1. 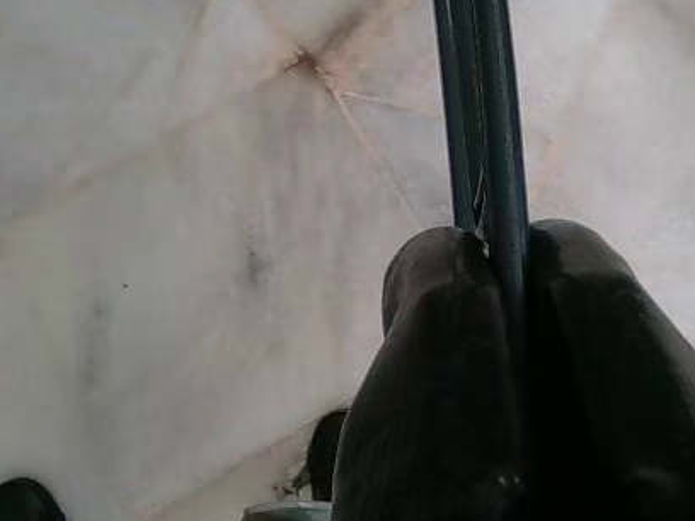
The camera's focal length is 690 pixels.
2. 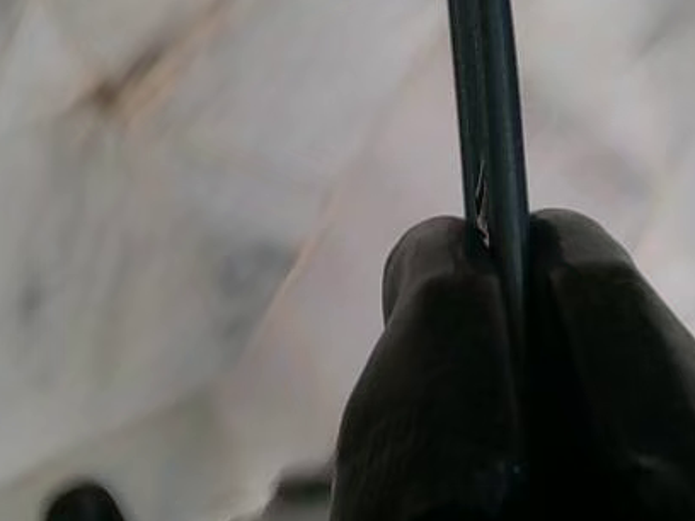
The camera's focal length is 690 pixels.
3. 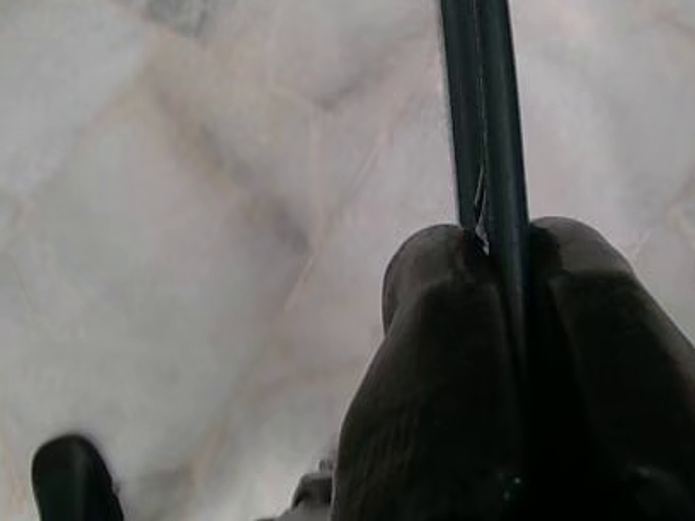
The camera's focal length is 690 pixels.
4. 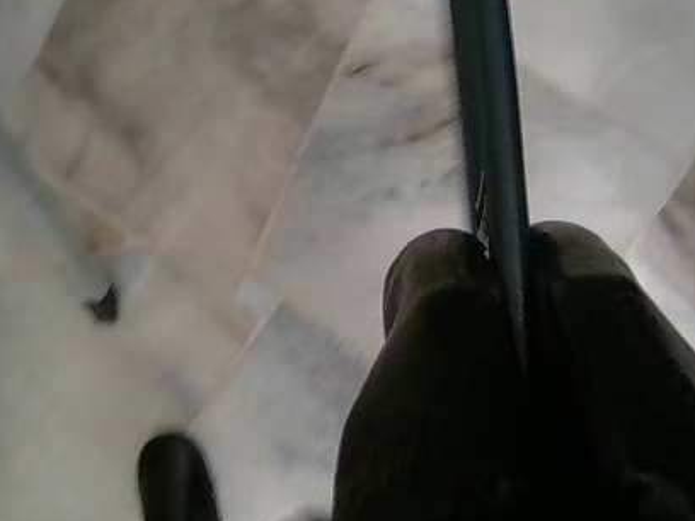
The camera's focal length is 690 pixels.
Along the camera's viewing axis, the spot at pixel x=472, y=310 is 2.7 inches out.
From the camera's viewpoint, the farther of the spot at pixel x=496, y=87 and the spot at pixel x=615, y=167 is the spot at pixel x=615, y=167.
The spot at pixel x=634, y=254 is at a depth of 25.6 inches.
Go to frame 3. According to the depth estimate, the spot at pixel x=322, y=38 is 26.9 inches from the camera.
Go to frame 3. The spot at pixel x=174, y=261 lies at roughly 27.3 inches from the camera.
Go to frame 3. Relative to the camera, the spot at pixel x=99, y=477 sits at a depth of 24.2 inches.
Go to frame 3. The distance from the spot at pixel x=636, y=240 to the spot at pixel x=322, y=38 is 14.3 inches.
